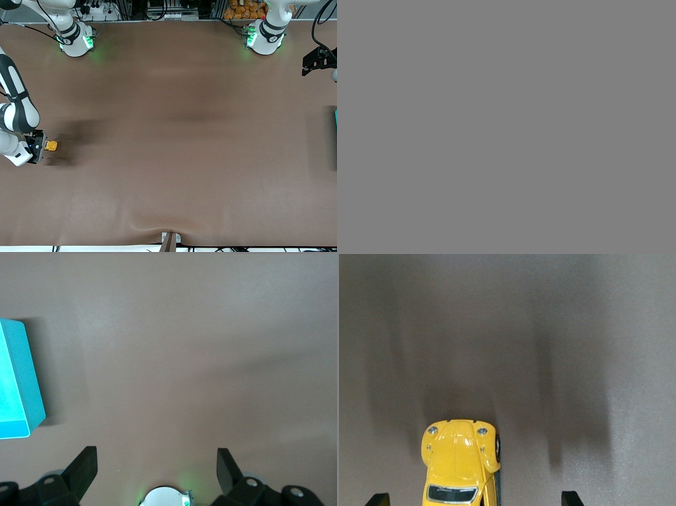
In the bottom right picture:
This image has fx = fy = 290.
How far does the camera sit from the yellow beetle car at <459, 498>, in cm?
approximately 15.1cm
Is the yellow beetle car at <459, 498> left or right of the gripper, and by how much, in cm?
left by 0.8cm
